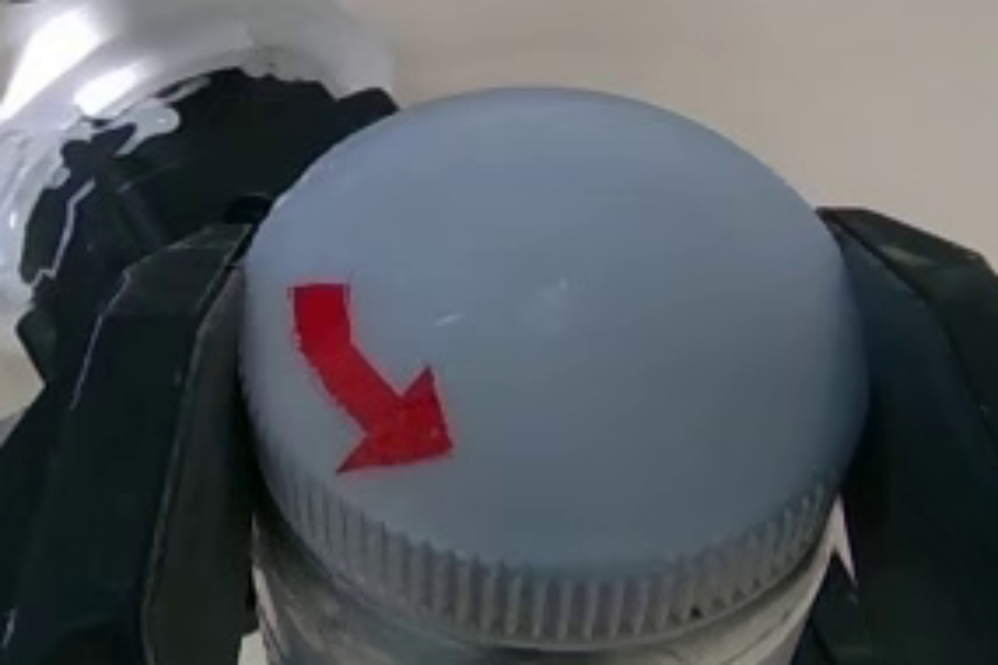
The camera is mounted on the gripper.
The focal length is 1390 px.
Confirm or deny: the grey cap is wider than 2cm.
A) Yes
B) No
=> A) Yes
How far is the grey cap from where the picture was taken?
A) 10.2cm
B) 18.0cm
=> A) 10.2cm
